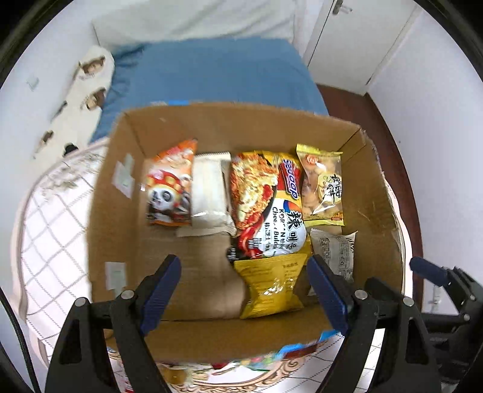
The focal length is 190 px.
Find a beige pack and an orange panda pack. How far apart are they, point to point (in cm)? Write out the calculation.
Beige pack: pixel (208, 193), depth ≈ 21.3 cm
Orange panda pack: pixel (169, 187), depth ≈ 20.3 cm
Offset across the image ≈ 4.6 cm
Depth offset = 21.3 - 20.3 = 1.0 cm
Straight-line distance = sqrt(offset across the image^2 + depth offset^2) = sqrt(4.6^2 + 1.0^2) = 4.7 cm
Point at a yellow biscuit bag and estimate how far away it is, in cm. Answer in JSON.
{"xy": [323, 184], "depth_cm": 23.9}
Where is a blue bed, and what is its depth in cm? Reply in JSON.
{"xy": [211, 73], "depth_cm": 74.9}
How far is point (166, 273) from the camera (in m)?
0.089
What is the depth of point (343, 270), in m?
0.209
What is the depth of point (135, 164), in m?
0.206
